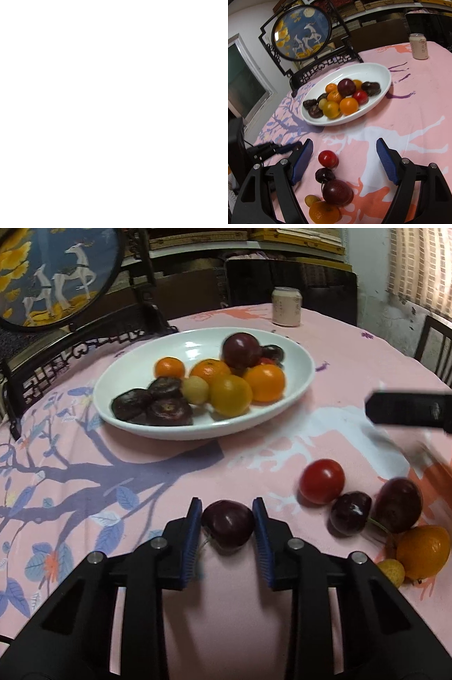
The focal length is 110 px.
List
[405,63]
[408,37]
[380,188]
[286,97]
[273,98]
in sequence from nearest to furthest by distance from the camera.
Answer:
[380,188], [405,63], [286,97], [408,37], [273,98]

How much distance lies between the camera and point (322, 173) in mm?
139

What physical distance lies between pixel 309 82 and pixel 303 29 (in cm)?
28.7

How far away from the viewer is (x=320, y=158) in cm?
15.8

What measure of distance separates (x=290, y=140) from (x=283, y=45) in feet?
1.489

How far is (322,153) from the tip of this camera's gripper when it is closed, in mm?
58

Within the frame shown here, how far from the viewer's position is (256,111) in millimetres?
1072

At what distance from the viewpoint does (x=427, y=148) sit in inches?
4.20

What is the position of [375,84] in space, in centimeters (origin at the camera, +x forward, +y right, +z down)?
(21.1, 7.4, -6.0)

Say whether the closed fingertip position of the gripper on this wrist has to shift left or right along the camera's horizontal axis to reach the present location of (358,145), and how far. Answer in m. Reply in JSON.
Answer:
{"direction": "right", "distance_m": 0.023}

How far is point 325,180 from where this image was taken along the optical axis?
133mm

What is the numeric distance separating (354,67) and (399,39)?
2.895ft

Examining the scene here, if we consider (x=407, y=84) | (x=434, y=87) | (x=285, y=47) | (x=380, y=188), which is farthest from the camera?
(x=285, y=47)

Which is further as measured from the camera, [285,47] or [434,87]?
[285,47]

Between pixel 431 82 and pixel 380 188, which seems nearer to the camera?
pixel 380 188

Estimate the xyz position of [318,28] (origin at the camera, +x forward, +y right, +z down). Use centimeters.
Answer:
(37.3, -10.8, -38.9)

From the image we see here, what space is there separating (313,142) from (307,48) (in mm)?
440

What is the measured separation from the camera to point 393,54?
0.362 m

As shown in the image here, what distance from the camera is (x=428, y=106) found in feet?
0.473

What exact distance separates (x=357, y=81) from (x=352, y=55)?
30.1 cm

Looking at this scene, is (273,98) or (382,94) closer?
(382,94)

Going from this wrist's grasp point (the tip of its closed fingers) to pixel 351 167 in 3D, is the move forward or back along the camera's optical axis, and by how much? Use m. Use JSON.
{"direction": "forward", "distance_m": 0.022}

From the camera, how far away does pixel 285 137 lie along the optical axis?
0.974 ft

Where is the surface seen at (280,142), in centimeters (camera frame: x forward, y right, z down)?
(28.7, -18.8, 9.6)

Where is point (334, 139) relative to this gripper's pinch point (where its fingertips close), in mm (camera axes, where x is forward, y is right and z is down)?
(78, -19, 17)

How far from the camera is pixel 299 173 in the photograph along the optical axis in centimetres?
7.6

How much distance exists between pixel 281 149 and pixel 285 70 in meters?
1.470
